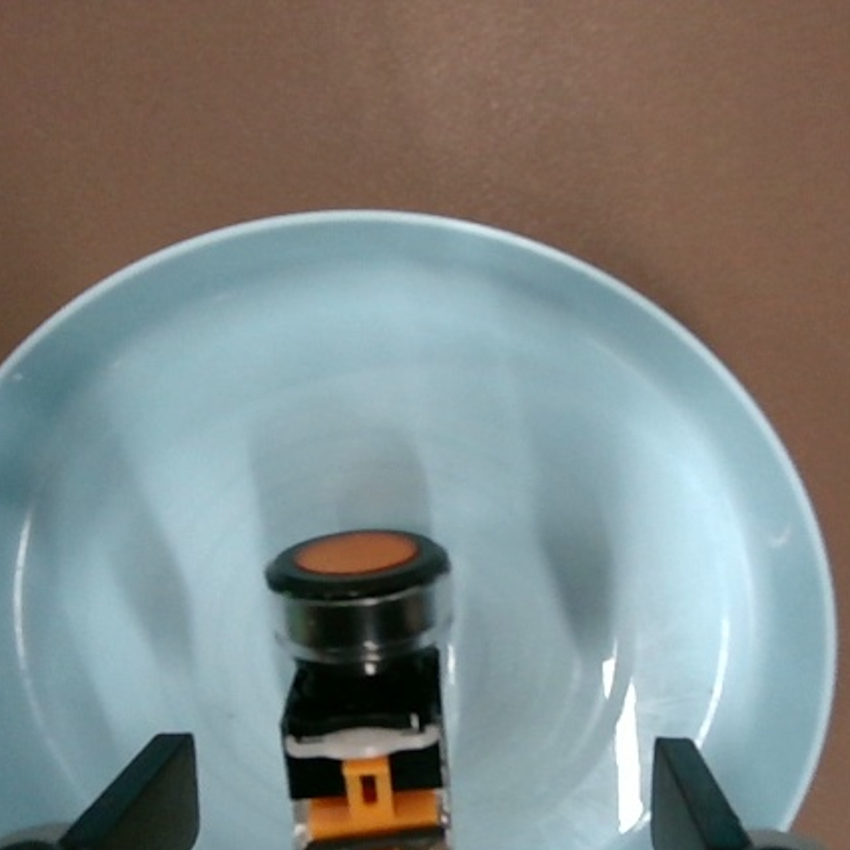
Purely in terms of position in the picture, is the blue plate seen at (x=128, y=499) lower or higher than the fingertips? higher
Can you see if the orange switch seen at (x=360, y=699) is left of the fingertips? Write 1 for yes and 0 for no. 1
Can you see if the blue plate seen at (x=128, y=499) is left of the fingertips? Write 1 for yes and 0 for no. 1
